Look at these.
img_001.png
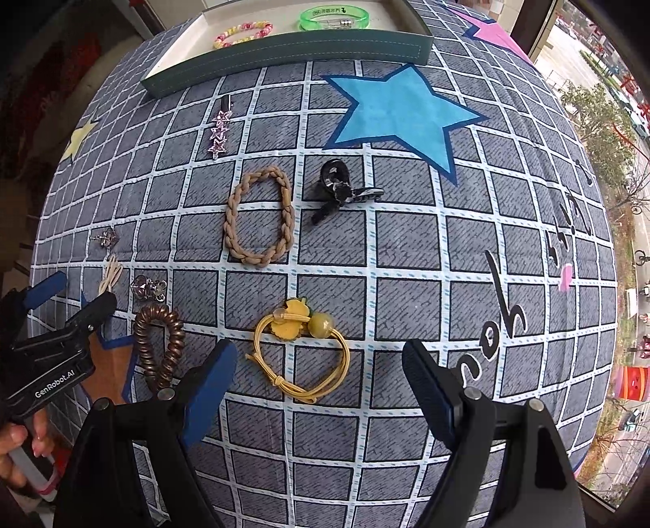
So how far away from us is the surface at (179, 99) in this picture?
0.177 metres
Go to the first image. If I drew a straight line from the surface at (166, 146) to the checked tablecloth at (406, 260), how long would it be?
0.211 metres
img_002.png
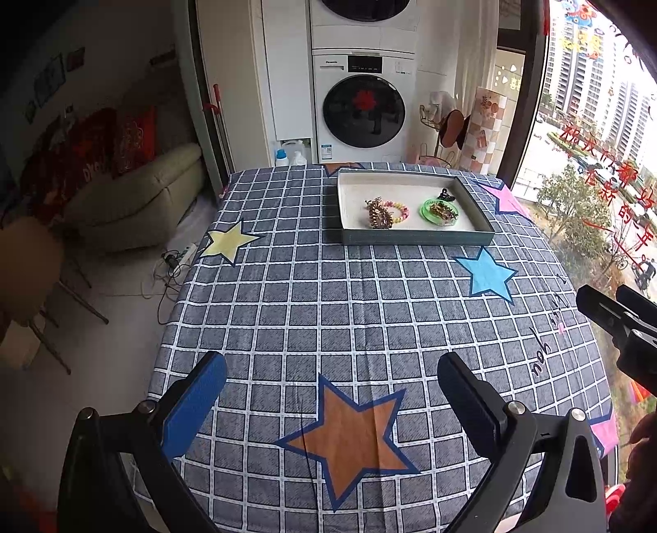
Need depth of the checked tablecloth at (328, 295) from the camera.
0.363 metres
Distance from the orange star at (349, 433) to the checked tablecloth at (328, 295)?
0.192 metres
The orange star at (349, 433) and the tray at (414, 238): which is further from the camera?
The tray
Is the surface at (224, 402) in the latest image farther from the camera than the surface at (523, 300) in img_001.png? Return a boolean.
True
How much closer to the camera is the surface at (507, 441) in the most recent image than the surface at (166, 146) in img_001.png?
0.115 metres
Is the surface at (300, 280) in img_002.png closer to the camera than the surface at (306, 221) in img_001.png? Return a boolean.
False
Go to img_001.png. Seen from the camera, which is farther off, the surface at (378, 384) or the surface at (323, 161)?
The surface at (323, 161)
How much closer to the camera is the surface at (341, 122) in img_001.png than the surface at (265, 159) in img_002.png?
1.093 metres
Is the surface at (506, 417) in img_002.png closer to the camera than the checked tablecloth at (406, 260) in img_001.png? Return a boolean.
True
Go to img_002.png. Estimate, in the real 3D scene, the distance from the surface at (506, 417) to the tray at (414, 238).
0.376 metres
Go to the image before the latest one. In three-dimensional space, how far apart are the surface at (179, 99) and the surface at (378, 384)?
0.301 metres
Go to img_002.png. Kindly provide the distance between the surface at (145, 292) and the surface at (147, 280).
0.083 metres
